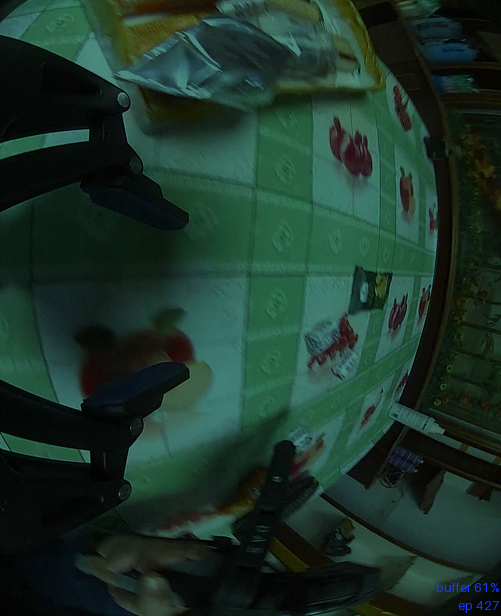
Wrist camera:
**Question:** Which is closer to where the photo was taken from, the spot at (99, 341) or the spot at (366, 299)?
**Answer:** spot at (99, 341)

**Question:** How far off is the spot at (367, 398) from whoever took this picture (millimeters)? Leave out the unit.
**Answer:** 375

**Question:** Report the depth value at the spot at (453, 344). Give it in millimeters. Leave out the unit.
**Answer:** 951

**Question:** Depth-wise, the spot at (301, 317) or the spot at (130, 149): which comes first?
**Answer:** spot at (130, 149)

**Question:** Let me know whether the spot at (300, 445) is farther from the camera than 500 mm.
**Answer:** no

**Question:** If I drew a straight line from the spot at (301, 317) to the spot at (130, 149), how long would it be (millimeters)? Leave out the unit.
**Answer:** 180

